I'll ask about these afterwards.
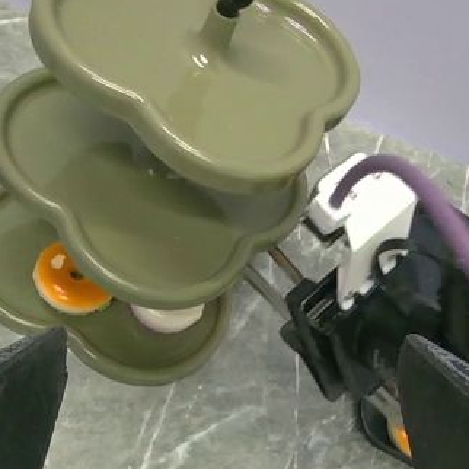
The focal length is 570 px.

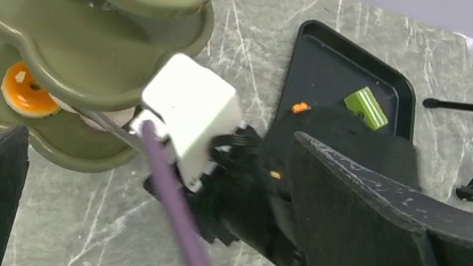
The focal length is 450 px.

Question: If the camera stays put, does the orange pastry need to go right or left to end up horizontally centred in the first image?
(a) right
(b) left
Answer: (a) right

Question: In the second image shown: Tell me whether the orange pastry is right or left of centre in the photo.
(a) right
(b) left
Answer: (b) left

